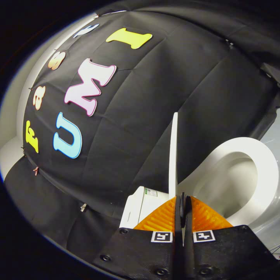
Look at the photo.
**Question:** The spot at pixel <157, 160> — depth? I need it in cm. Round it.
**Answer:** Looks like 75 cm.

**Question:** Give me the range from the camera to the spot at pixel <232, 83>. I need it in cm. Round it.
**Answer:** It's roughly 51 cm from the lens.

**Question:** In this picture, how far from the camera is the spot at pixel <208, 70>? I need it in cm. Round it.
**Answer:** Approximately 51 cm.

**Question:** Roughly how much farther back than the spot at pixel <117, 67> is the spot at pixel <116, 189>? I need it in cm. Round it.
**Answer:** About 30 cm further away.

